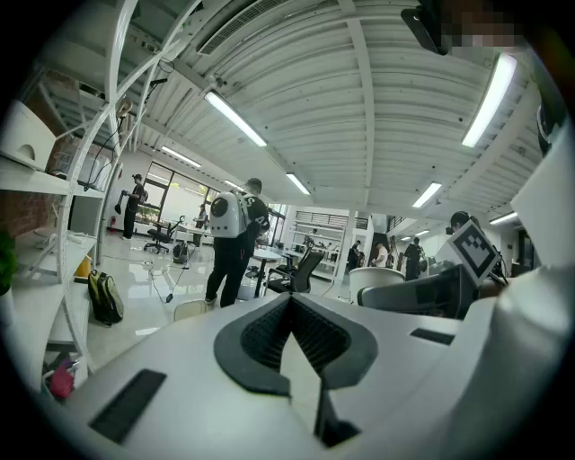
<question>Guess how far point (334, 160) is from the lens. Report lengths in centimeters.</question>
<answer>Around 260.1 cm.</answer>
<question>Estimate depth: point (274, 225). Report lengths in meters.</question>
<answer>Around 4.795 m.</answer>
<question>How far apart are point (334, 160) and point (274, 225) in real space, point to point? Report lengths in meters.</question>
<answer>Around 2.951 m.</answer>
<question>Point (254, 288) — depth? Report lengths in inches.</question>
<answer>Around 92.5 in.</answer>
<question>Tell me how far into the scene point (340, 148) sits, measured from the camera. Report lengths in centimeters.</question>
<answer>Around 221.7 cm.</answer>
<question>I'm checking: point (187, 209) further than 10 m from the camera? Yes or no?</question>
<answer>No.</answer>
